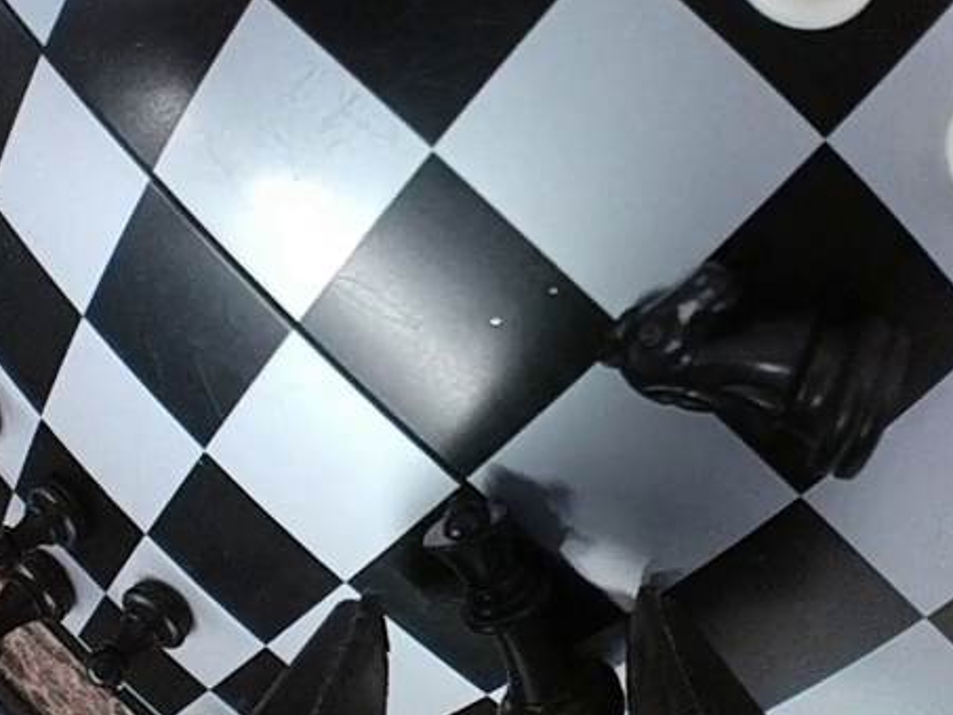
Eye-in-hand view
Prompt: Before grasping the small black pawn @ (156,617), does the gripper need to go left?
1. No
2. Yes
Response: 2

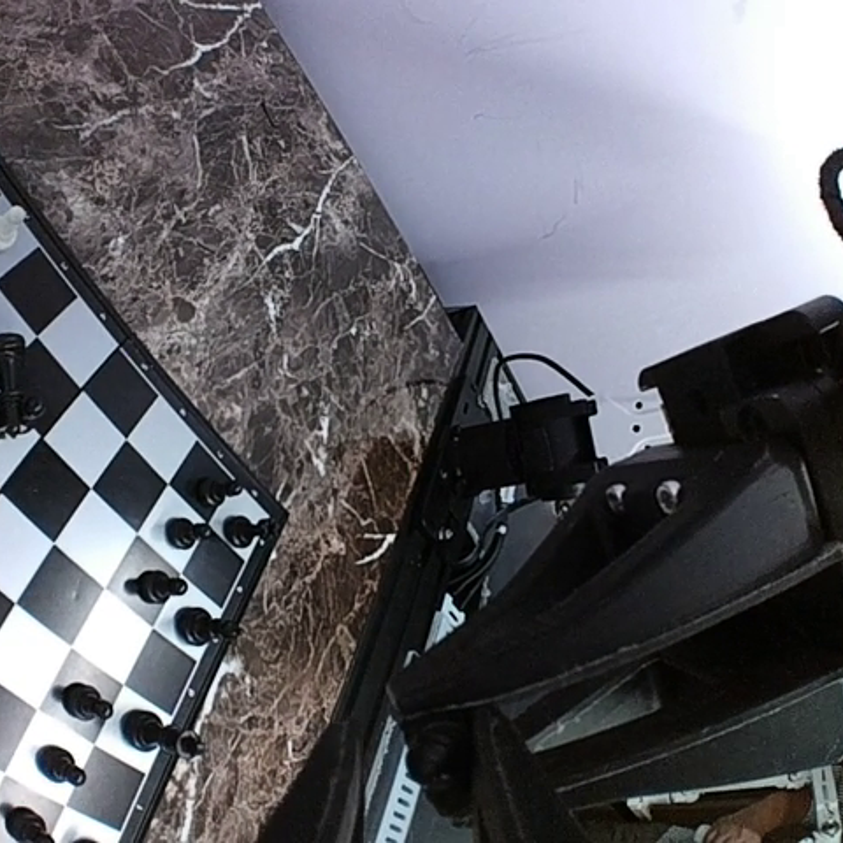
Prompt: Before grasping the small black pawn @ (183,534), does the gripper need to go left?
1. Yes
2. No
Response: 1

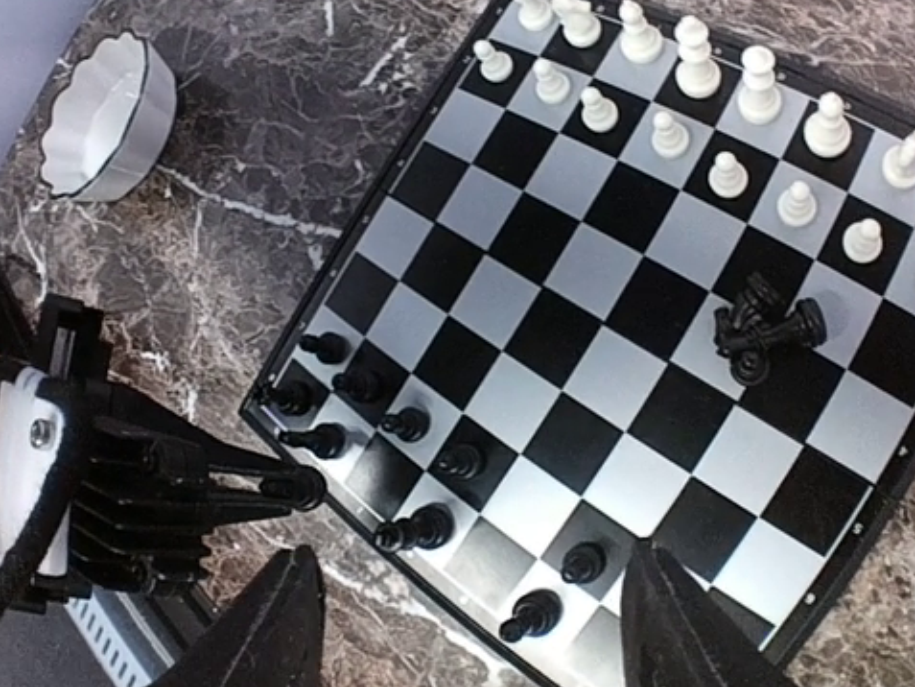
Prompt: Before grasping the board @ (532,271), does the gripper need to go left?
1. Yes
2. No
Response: 2

